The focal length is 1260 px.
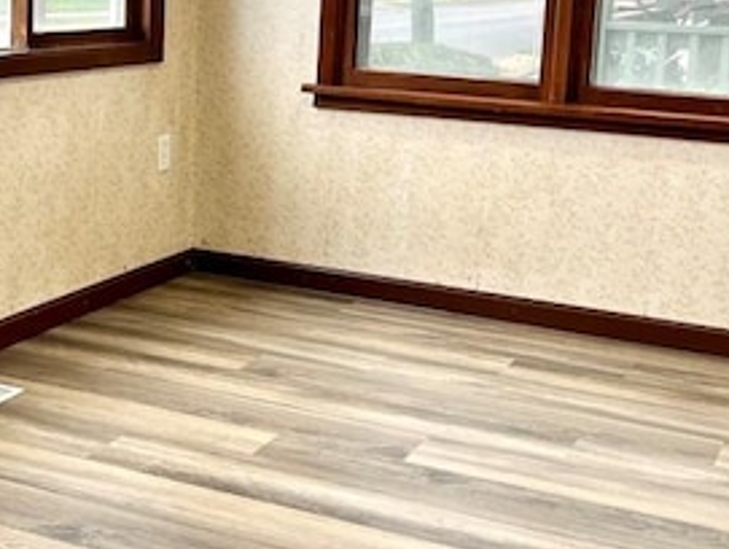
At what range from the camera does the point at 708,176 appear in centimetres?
375

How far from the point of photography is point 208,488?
2.67m

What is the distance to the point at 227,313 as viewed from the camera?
3945 millimetres

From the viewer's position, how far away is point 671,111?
3748mm

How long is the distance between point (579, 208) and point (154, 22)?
1.46 metres

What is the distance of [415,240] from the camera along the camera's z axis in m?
4.13

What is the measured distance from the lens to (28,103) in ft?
11.2

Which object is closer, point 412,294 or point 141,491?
point 141,491

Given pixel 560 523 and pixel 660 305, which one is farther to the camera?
pixel 660 305

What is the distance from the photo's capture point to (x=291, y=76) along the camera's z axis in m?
4.18

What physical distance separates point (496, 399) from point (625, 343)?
0.73 metres

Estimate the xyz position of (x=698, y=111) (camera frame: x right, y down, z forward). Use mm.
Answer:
(963, -477, 3723)

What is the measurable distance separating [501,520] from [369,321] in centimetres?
140

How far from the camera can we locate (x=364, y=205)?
417 centimetres

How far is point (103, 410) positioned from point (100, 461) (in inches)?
12.6

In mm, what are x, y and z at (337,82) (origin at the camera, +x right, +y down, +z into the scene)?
(-89, -635, 4124)

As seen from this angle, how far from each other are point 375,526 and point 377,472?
0.27 m

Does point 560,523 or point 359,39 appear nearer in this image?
point 560,523

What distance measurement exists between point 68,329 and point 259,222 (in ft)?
2.94

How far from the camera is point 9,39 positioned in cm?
340

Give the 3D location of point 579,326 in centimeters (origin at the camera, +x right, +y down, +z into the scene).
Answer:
(65, 15, 396)
